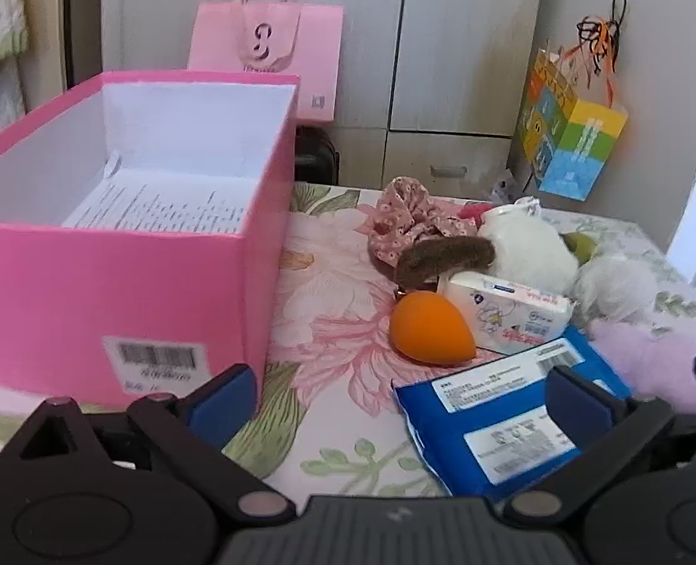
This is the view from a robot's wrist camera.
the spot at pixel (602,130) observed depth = 0.673 m
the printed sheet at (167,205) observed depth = 0.390 m
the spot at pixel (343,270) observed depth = 0.341 m
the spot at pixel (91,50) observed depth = 0.942 m
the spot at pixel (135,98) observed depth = 0.386 m
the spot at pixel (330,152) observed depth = 0.927 m
